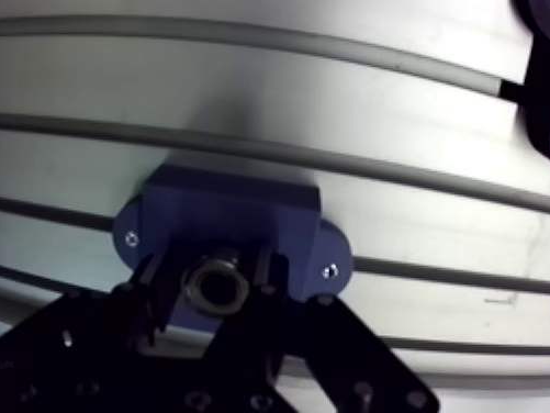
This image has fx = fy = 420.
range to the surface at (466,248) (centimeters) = 20
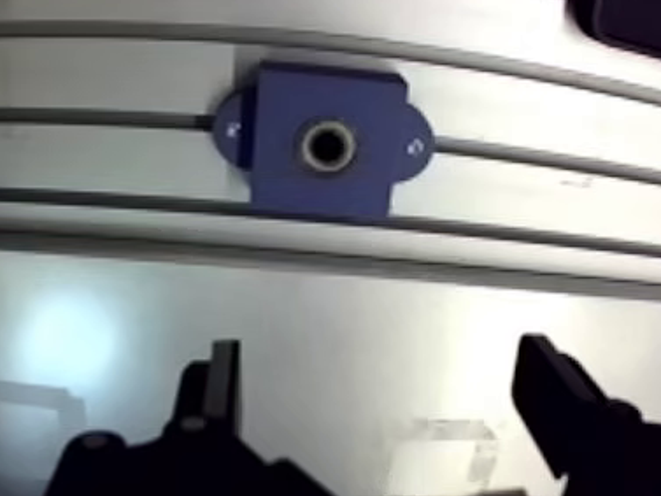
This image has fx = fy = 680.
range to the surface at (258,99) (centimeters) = 33
